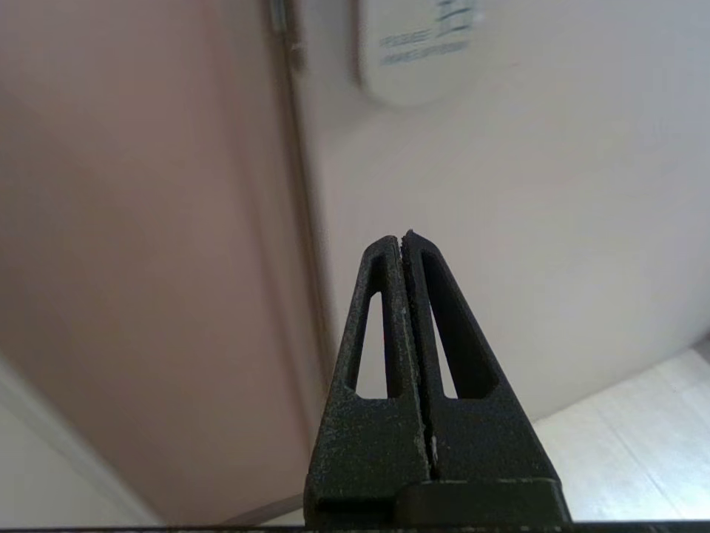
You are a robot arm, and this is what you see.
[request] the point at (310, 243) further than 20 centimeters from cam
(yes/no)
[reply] yes
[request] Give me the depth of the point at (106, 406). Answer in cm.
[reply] approximately 60.6 centimeters
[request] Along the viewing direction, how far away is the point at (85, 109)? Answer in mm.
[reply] approximately 383 millimeters
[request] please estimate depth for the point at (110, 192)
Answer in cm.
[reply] approximately 43.5 centimeters
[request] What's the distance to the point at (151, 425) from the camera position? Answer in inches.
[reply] approximately 25.8 inches
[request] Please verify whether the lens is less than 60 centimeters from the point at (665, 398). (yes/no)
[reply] no
